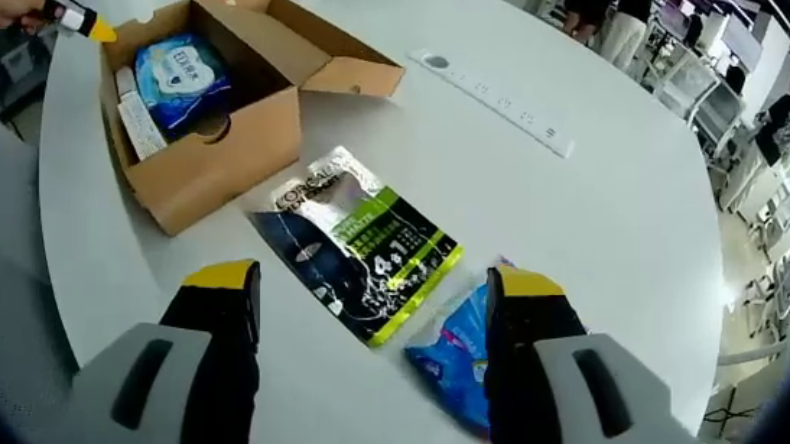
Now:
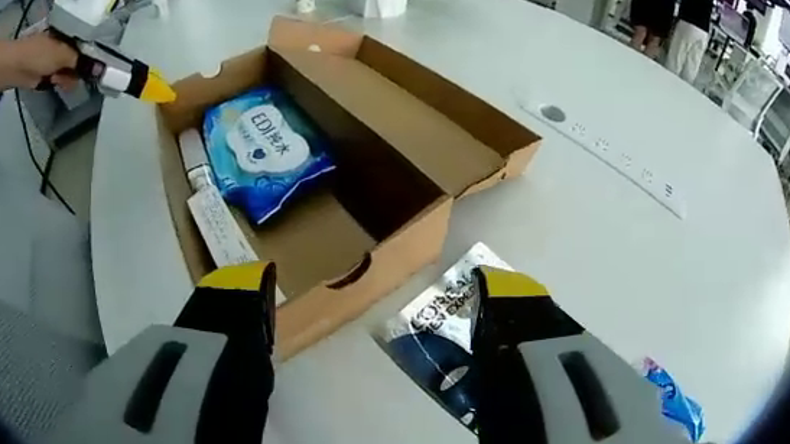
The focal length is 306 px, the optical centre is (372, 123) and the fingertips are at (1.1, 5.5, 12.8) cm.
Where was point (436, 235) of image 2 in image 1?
[292, 122]
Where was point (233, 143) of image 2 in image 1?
[157, 74]
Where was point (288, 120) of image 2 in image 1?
[201, 56]
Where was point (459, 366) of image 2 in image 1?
[314, 242]
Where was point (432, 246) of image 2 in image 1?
[290, 136]
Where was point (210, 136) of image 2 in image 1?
[140, 70]
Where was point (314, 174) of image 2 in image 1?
[213, 91]
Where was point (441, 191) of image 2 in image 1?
[289, 83]
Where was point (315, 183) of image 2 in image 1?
[214, 98]
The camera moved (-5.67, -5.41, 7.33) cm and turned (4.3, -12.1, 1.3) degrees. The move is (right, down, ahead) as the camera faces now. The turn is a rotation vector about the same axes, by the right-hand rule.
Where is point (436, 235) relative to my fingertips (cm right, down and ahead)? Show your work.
Match in image 1: (292, 122)
Lens distortion: too large to triangulate
Depth ≈ 18.9 cm
Right of the camera ≈ 4.2 cm
Down from the camera ≈ 7.3 cm
Offset = (right, down, depth) − fingertips = (4.2, 7.3, 18.9) − (1.1, 5.5, 12.8) = (3.1, 1.8, 6.1) cm
Is that point where the fingertips would close? no
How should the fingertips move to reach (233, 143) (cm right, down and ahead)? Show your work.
Match in image 1: (157, 74)
Lens distortion: too large to triangulate
Depth ≈ 30.4 cm
Right of the camera ≈ -14.9 cm
Down from the camera ≈ 2.2 cm
Offset = (right, down, depth) − fingertips = (-14.9, 2.2, 30.4) − (1.1, 5.5, 12.8) = (-16.0, -3.3, 17.6) cm
Is that point where the fingertips would close? no
